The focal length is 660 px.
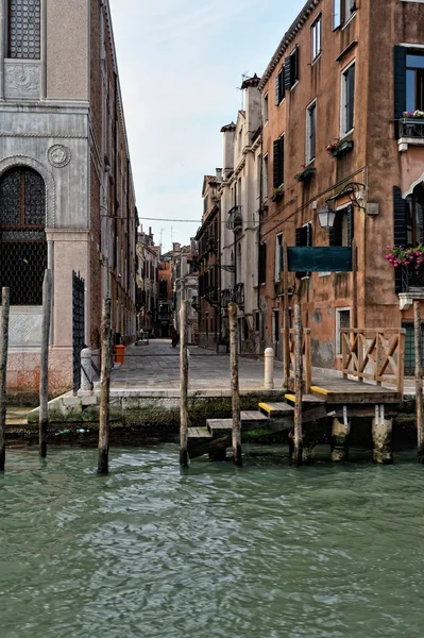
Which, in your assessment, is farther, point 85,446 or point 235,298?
point 235,298

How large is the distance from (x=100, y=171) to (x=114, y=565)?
12723 mm

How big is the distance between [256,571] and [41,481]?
3.90 metres

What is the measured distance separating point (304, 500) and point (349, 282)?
742cm

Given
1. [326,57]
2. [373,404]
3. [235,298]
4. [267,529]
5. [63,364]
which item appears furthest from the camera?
[235,298]

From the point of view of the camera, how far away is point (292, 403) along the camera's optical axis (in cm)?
1027

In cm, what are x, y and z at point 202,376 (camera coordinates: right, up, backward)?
(-21, -130, -1490)

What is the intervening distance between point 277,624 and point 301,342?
16.7 feet

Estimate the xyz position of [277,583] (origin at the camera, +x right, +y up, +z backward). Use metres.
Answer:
(0.54, -2.15, -5.41)

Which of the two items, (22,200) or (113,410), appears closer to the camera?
(113,410)

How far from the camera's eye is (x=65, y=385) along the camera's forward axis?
12.8 m

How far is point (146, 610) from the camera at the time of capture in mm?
4938

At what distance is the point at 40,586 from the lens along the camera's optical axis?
17.5 ft

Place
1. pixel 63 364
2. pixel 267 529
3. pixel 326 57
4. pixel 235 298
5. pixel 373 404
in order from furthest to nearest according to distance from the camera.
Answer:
pixel 235 298 > pixel 326 57 > pixel 63 364 > pixel 373 404 > pixel 267 529

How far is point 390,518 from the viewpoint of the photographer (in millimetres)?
7133

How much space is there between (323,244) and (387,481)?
8443 mm

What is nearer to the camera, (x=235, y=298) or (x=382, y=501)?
(x=382, y=501)

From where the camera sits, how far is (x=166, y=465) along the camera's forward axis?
9.55 metres

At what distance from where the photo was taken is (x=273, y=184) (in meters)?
21.4

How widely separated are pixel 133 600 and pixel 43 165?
9.86m

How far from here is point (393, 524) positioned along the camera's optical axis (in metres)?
6.92

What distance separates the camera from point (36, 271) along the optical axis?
13.0 metres

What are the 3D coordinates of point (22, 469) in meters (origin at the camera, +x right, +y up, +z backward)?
(-2.61, -2.08, -9.19)
